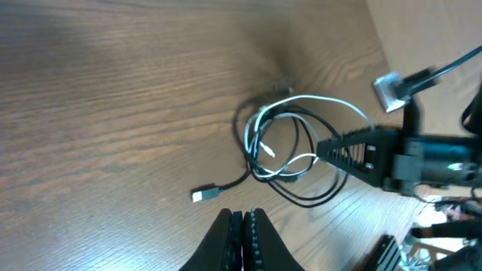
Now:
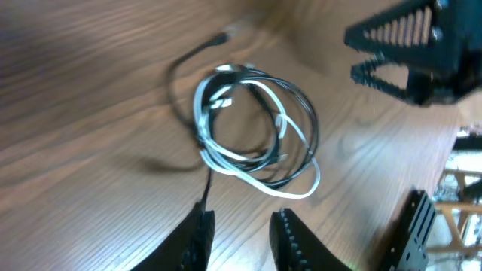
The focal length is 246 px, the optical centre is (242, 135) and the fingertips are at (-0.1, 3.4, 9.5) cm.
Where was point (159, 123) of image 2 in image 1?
[223, 134]
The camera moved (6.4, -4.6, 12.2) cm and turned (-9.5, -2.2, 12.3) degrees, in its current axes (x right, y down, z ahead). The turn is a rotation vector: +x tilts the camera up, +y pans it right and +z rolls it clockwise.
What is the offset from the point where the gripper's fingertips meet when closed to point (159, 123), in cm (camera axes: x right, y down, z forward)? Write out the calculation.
Match in image 1: (223, 134)
Lens distortion: small
Corrected for the turn = (223, 134) rotated by (9.5, 2.2, -12.3) degrees = (228, 96)
Parallax in x = 228 − 159 = 69 px
Pixels from centre = 228 − 242 = -14 px
Depth = (focal length × move right − pixels from centre × move ahead) ÷ parallax = (246 × 6.4 − (-14) × 12.2) ÷ 69 = (1574.4 − (-170.8)) ÷ 69 = 1745.2 ÷ 69 = 25.3 cm
Right of the camera = (x − centre x) × depth ÷ focal length = (159 − 242) × 25.3 ÷ 246 = -8.5 cm
Down from the camera = (y − centre y) × depth ÷ focal length = (123 − 135) × 25.3 ÷ 246 = -1.2 cm
Offset = (right, down, depth) − fingertips = (-8.5, -1.2, 25.3) − (-0.1, 3.4, 9.5) = (-8.4, -4.6, 15.8) cm
Between the fingers? no
